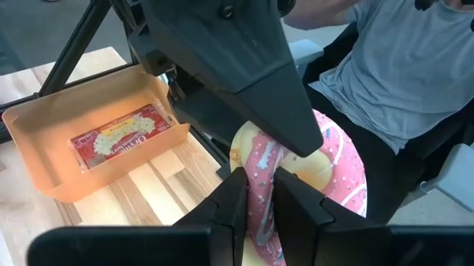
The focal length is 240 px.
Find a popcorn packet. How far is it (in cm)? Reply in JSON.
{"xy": [118, 133], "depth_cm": 45.3}
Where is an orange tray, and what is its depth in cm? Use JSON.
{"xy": [44, 159], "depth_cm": 41.1}
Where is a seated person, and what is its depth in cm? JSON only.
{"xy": [415, 66], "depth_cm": 69.1}
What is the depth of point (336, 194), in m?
0.10
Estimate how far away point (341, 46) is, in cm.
95.9
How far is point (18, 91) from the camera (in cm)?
49.7
